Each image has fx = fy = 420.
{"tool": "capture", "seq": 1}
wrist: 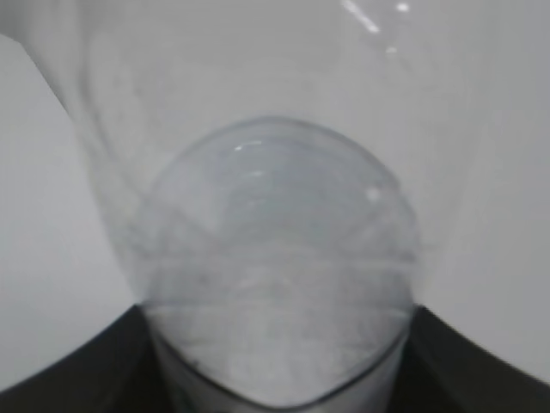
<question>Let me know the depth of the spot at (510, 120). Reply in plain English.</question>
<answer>The depth of the spot at (510, 120) is 25.9 centimetres.</answer>
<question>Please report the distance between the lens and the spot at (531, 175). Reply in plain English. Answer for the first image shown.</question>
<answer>Measured from the camera, the spot at (531, 175) is 24.9 centimetres away.</answer>
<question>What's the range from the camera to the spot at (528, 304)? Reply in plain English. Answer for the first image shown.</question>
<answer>The camera depth at the spot at (528, 304) is 24.2 centimetres.</answer>
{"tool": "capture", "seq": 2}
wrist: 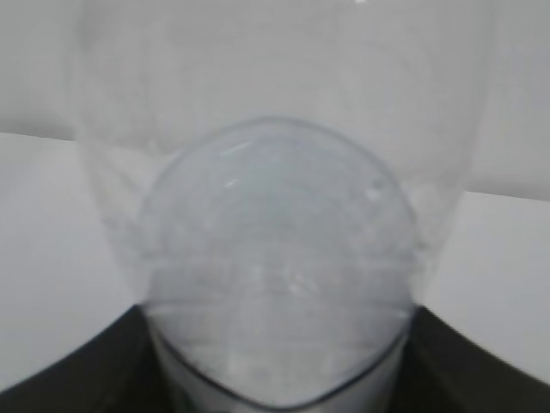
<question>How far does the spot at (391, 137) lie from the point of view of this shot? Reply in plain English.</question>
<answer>By my estimate, the spot at (391, 137) is 39.3 centimetres from the camera.</answer>
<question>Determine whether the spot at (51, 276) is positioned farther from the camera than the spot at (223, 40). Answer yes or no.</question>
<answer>no</answer>
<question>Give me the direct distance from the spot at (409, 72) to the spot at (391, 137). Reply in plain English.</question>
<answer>The 3D distance between the spot at (409, 72) and the spot at (391, 137) comes to 6.3 centimetres.</answer>
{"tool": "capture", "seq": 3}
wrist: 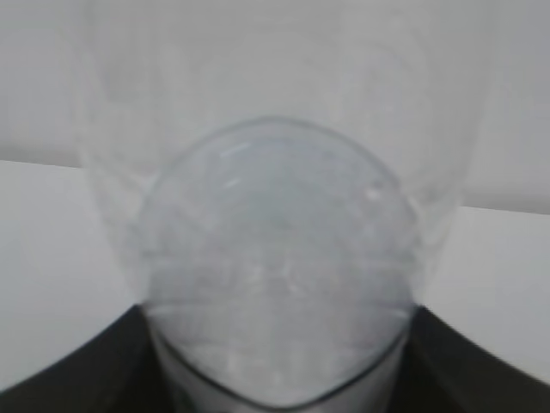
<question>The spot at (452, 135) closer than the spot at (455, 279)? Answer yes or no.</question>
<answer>no</answer>
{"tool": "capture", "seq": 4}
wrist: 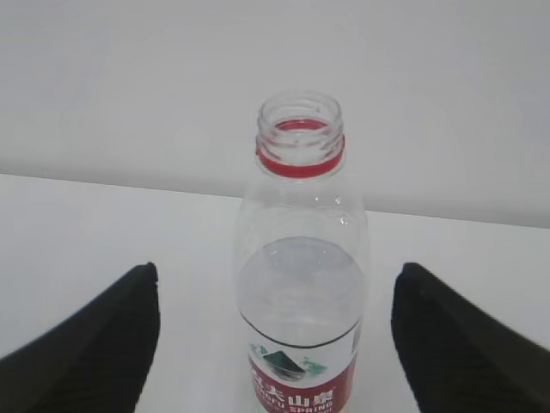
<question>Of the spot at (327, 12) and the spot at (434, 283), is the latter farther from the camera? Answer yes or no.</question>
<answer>no</answer>
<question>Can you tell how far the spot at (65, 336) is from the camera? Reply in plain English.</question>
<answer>The camera is separated from the spot at (65, 336) by 7.9 centimetres.</answer>
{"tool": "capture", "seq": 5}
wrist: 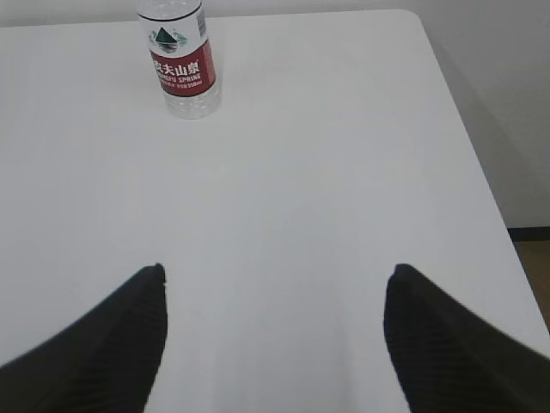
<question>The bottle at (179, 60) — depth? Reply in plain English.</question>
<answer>The camera sees the bottle at (179, 60) at a depth of 42.5 centimetres.</answer>
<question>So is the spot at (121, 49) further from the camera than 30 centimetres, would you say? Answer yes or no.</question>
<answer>yes</answer>
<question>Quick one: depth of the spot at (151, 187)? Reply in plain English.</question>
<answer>The depth of the spot at (151, 187) is 42.7 centimetres.</answer>
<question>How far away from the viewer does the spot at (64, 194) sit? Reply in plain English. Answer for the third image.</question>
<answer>In camera coordinates, the spot at (64, 194) has a depth of 34.1 centimetres.</answer>
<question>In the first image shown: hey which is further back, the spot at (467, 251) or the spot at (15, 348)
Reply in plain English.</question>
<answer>Looking at the spot at (467, 251) and the spot at (15, 348), the one further back is the spot at (15, 348).</answer>
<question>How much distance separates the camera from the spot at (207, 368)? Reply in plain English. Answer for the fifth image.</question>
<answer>The distance from the camera to the spot at (207, 368) is 31.8 centimetres.</answer>
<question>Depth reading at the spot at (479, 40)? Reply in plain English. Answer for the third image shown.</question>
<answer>The spot at (479, 40) has a depth from the camera of 29.2 centimetres.</answer>
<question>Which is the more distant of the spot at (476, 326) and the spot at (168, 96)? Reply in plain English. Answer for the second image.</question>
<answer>Seen from the camera, of the spot at (476, 326) and the spot at (168, 96) the further one is the spot at (168, 96).</answer>
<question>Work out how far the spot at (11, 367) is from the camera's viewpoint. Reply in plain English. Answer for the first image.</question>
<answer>From the lens, the spot at (11, 367) is about 31.5 centimetres away.</answer>
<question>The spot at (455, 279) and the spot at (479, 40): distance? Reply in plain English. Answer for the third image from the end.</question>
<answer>A string stretched from the spot at (455, 279) to the spot at (479, 40) would measure 16.5 centimetres.</answer>
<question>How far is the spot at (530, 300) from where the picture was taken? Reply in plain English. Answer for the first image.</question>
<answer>The distance between the lens and the spot at (530, 300) is 24.1 centimetres.</answer>
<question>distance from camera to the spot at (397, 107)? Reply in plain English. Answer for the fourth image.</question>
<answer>From the lens, the spot at (397, 107) is about 36.4 centimetres away.</answer>
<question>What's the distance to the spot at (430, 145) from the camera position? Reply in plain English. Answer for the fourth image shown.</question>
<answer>Measured from the camera, the spot at (430, 145) is 38.5 centimetres away.</answer>
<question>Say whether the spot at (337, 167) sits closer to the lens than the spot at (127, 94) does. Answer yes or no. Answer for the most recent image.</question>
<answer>yes</answer>
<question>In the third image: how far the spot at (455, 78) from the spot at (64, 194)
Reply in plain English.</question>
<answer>Taking depth into account, the spot at (455, 78) and the spot at (64, 194) are 31.4 centimetres apart.</answer>
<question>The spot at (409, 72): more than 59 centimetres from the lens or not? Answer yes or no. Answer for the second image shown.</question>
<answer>no</answer>
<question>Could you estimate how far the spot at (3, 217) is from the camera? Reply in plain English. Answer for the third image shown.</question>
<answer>The spot at (3, 217) lies at roughly 31.8 centimetres from the camera.</answer>
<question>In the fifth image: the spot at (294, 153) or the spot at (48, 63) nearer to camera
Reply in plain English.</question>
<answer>Of the spot at (294, 153) and the spot at (48, 63), the one in front from the camera's view is the spot at (294, 153).</answer>
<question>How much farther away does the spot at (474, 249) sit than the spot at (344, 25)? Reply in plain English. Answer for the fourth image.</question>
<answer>The spot at (474, 249) is farther from the camera than the spot at (344, 25) by 5.6 centimetres.</answer>
